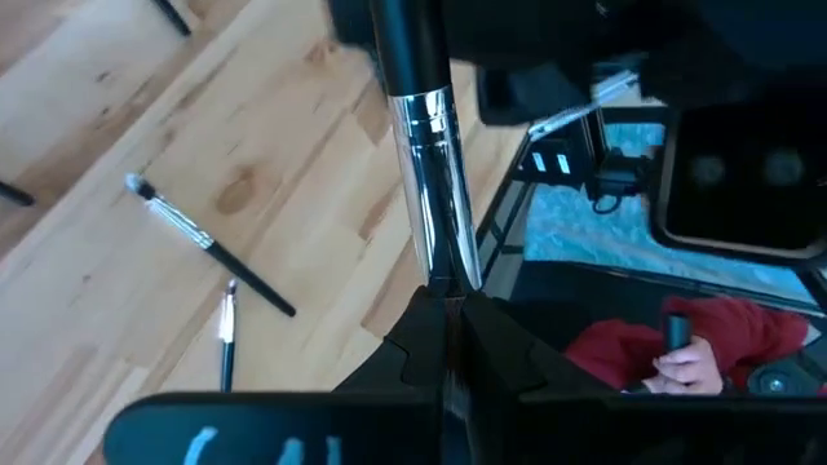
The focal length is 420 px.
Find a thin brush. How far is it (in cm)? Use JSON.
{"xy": [138, 186], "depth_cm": 20.9}
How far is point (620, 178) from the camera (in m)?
0.70
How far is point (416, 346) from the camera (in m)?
0.07
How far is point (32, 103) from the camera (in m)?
0.18
